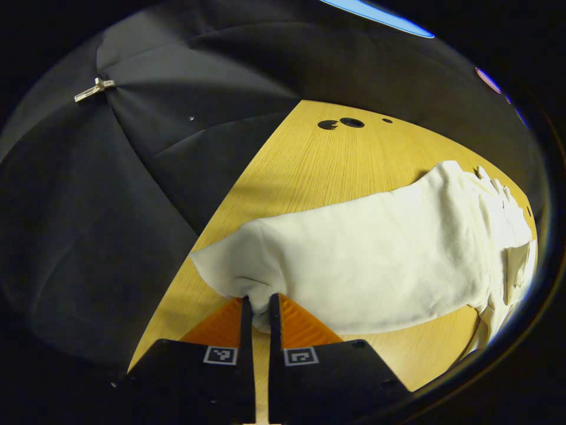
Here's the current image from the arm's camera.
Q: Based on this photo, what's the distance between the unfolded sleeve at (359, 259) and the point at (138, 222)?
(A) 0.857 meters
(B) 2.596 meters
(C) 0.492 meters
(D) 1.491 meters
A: (C)
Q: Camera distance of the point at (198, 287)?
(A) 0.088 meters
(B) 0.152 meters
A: (B)
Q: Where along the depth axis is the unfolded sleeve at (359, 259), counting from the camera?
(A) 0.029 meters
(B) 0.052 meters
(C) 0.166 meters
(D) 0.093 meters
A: (C)
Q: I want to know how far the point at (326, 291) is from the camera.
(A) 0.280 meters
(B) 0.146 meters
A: (B)
